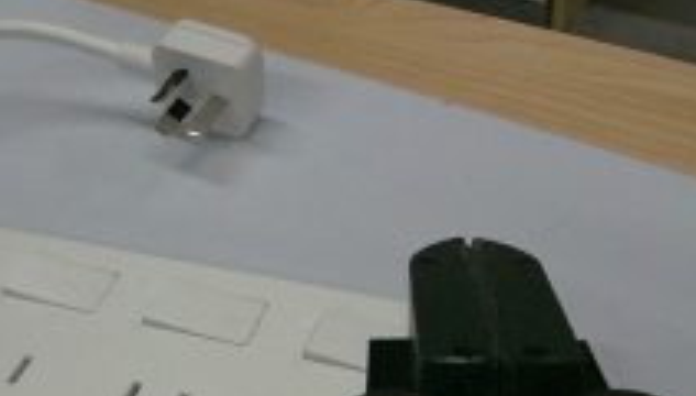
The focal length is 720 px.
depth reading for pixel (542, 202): 23 centimeters.
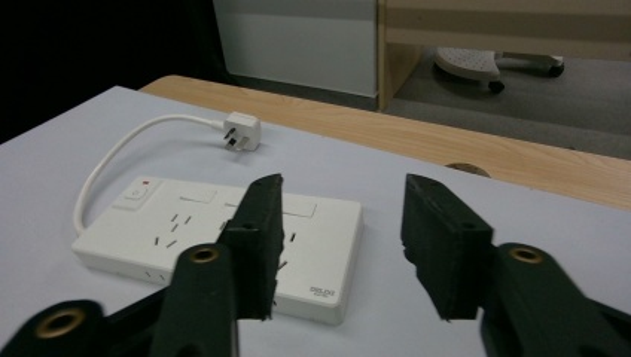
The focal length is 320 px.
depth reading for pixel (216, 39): 169 centimeters.
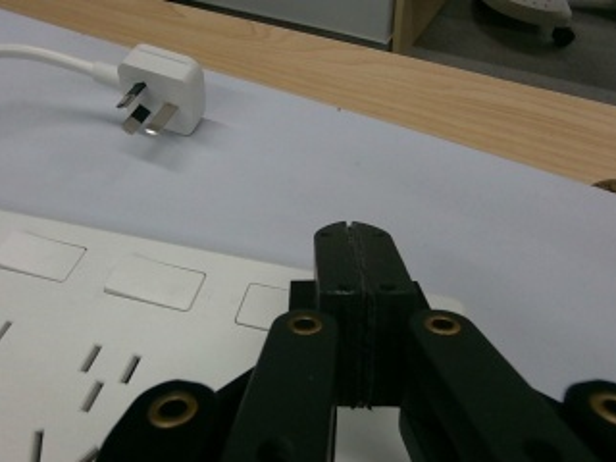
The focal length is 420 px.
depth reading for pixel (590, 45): 135 centimeters.
